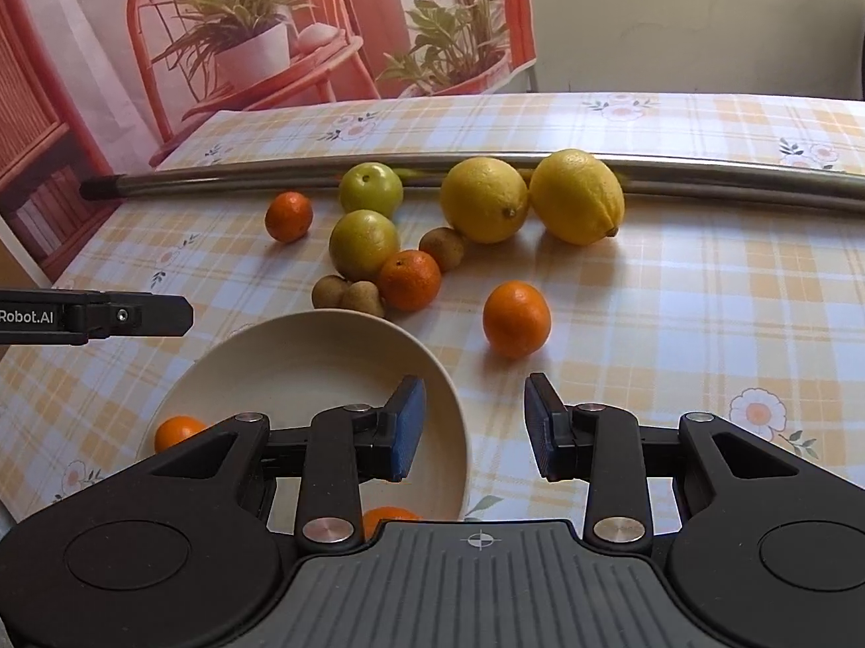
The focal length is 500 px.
Is the small orange near (517, 322)'s width bigger than 0.022 m? Answer in JSON.
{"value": true}
For this photo, is the green apple near (370, 185) or the small orange near (517, 322) closer to the camera? Answer in JSON.
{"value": "small orange"}
depth of the tangerine near (289, 217)
I need it in m. Answer in JSON.
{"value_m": 0.359}
The long metal pole near (642, 175) is how far from the camera in m? Answer in JSON.
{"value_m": 0.324}
